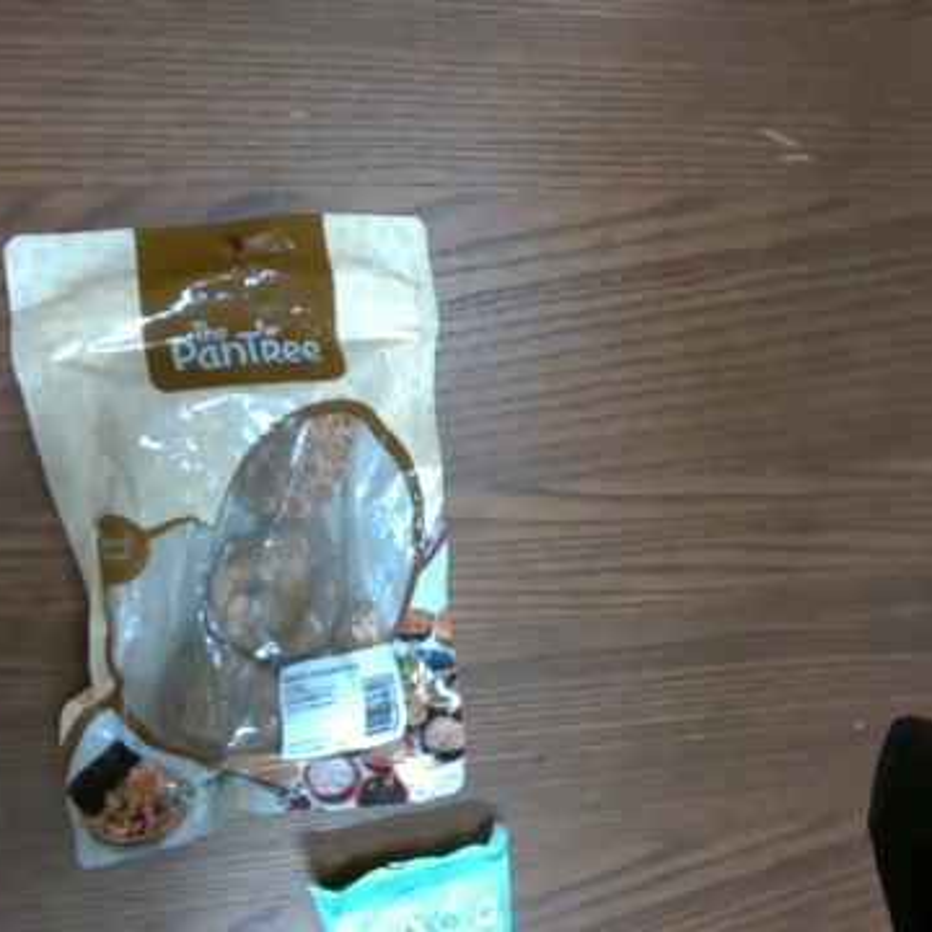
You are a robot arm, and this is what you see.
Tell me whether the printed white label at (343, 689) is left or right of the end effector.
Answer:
left
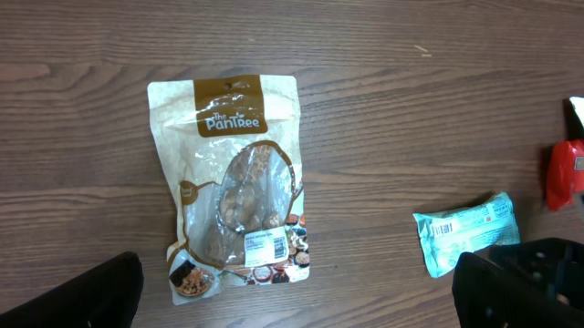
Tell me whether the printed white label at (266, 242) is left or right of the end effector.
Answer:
left
